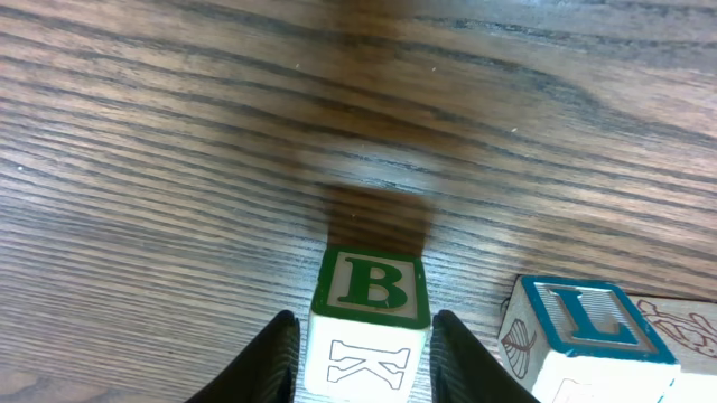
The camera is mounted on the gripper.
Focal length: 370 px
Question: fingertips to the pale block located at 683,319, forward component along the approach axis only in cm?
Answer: approx. 0.7 cm

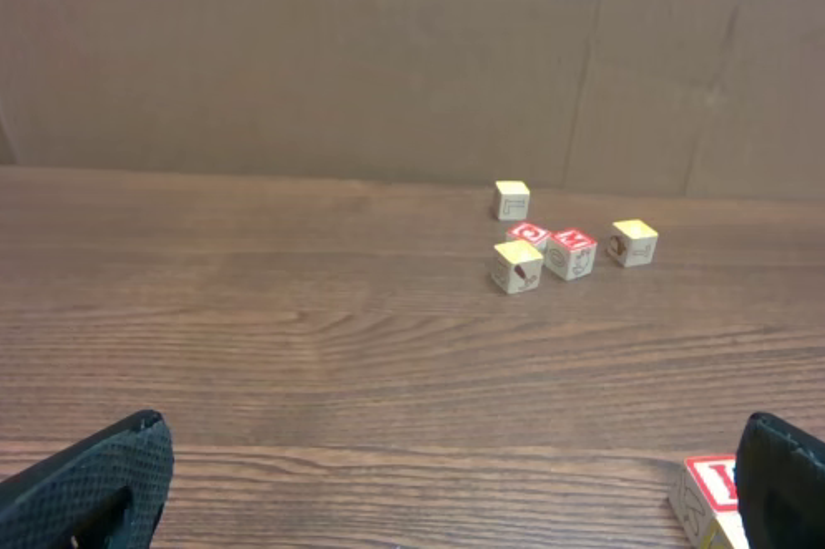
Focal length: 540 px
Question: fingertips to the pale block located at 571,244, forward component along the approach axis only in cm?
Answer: approx. 33.7 cm

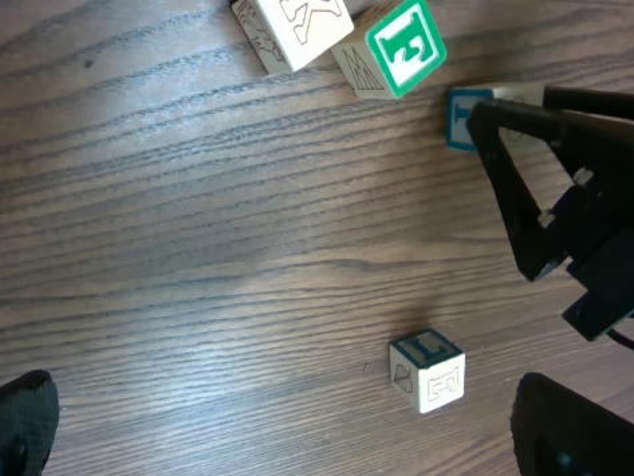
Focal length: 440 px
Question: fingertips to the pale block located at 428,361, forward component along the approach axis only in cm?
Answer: approx. 11.1 cm

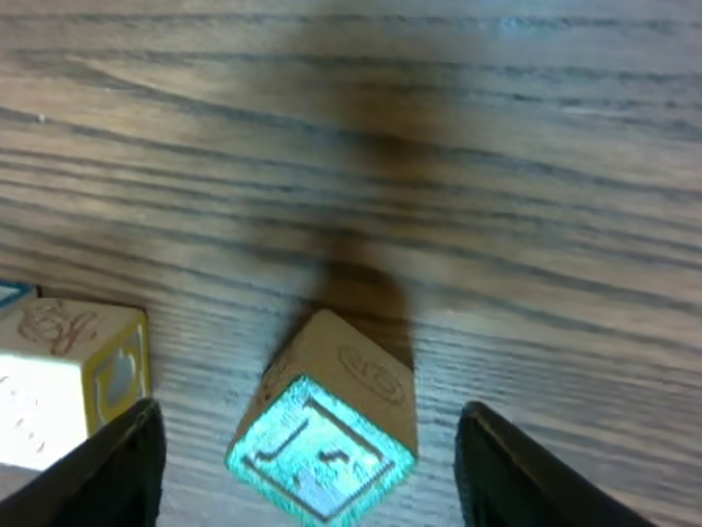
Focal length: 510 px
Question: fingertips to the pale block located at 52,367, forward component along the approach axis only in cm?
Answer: approx. 1.4 cm

